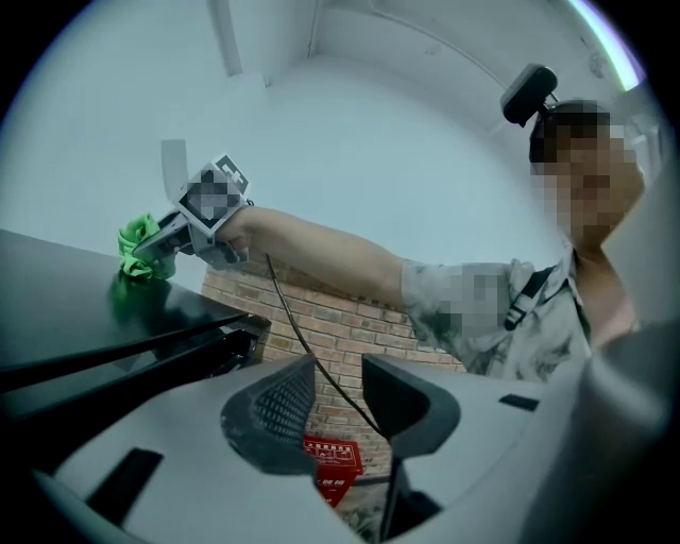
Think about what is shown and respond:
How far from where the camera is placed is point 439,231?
0.618 meters

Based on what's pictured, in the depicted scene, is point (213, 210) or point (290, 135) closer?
point (213, 210)

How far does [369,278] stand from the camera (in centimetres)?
23.3

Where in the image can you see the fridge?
(64,309)

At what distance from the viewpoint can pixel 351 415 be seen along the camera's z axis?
631 mm

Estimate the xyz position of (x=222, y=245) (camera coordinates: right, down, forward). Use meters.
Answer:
(-0.184, -0.042, 0.217)

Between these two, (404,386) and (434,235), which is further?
(434,235)

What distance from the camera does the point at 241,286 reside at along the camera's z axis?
1.936 ft

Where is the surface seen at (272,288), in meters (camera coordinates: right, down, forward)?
(-0.267, 0.063, 0.609)

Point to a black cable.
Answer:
[308, 350]

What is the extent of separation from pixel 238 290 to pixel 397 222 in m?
0.692

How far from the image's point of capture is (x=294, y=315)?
61.7 cm

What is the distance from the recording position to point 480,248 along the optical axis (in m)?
0.665

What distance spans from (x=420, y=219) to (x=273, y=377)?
70.6 centimetres

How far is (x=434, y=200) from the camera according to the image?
626 mm

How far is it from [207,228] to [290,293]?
47.8 cm

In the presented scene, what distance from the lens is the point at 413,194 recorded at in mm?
609

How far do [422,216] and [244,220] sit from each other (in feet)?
2.134

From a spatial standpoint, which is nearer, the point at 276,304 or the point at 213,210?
the point at 213,210
